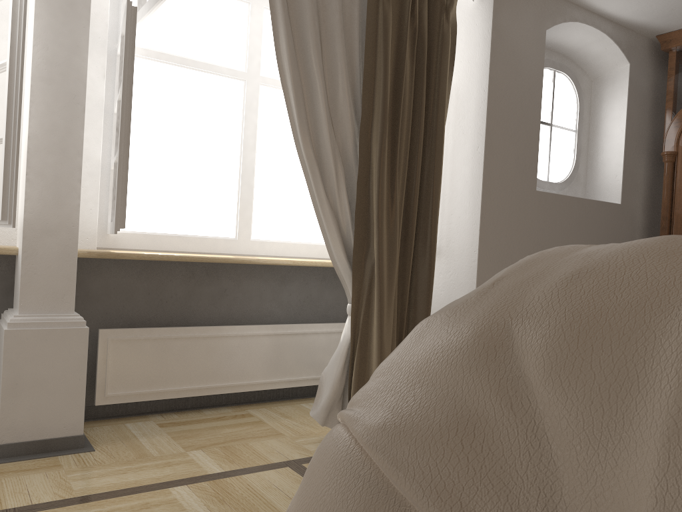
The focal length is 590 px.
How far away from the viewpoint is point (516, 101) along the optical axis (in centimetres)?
304

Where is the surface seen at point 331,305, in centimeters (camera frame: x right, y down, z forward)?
(-6, 30, 353)

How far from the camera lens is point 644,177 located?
3734mm

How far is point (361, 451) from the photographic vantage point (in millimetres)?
420

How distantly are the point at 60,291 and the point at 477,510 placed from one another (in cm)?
235

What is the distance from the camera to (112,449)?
242 centimetres

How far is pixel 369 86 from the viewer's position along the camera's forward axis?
2656 mm

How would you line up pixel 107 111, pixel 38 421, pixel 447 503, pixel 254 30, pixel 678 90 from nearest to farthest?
pixel 447 503, pixel 38 421, pixel 107 111, pixel 254 30, pixel 678 90

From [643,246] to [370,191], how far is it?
2.23 metres

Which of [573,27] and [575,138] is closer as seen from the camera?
[573,27]

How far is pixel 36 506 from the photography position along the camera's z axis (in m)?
1.88

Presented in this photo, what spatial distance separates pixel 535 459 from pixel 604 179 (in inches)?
147

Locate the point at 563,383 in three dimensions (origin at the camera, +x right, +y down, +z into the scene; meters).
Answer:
(0.13, 0.08, 0.36)

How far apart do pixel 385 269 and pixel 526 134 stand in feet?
3.73

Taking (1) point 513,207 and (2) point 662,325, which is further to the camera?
(1) point 513,207

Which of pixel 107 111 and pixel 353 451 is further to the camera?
pixel 107 111

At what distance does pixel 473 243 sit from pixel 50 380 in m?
1.99

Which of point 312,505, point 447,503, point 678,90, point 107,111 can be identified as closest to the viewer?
point 447,503

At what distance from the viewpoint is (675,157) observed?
11.7ft

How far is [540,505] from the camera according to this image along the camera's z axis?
0.33 metres

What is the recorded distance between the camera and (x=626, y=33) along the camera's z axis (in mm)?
3557

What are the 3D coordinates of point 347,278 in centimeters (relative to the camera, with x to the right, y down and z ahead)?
(3, 10, 272)

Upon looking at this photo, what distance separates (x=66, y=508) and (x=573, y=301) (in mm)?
1952
